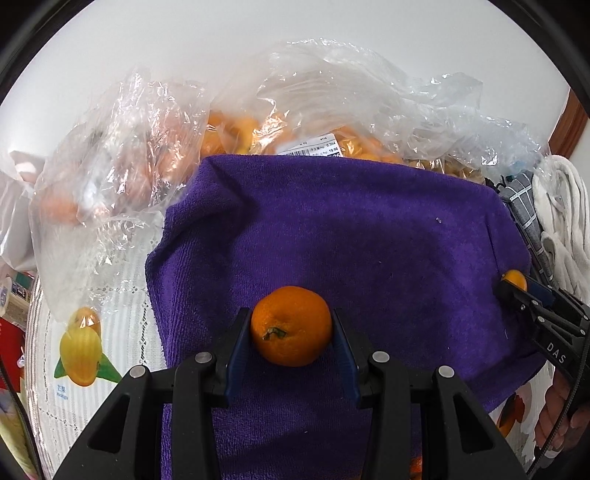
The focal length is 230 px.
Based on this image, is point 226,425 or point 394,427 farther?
point 226,425

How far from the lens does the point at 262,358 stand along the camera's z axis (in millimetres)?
120

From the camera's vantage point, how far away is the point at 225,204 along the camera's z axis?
0.14 meters

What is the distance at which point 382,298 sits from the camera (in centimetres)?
14.6

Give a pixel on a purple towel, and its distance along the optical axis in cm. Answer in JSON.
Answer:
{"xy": [350, 229], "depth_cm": 17.4}

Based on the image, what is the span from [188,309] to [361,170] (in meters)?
0.16

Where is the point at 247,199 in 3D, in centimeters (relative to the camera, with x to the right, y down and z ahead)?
(-3.4, -4.4, 17.1)

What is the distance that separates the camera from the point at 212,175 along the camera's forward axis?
0.14 meters

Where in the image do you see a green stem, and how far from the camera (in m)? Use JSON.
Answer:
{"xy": [278, 332], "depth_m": 0.095}

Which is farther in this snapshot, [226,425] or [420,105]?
[420,105]

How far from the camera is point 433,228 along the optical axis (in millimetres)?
186

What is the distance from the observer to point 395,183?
0.18m

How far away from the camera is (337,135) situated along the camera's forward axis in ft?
0.61

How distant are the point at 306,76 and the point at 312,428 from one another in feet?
0.86

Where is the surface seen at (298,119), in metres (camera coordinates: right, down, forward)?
(0.006, -0.119, 0.172)

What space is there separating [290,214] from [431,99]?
0.668 feet

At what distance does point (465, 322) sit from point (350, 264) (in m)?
0.11

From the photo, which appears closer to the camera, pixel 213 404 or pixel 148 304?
pixel 213 404

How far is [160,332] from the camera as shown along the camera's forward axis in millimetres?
112
